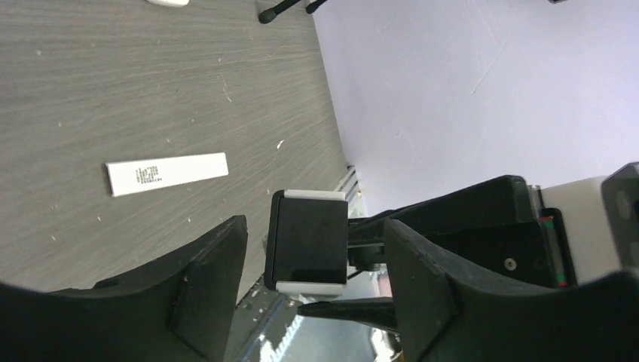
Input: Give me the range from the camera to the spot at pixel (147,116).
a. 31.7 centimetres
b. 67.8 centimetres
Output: a
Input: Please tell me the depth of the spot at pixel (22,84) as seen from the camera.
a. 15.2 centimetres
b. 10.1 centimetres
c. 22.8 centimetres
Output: c
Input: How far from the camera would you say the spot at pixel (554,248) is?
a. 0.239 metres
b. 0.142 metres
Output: b
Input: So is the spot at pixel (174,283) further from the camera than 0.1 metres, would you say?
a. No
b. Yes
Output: a
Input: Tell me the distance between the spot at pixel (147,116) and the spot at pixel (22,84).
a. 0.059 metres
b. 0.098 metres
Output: b
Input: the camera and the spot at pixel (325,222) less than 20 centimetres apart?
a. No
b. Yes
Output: b
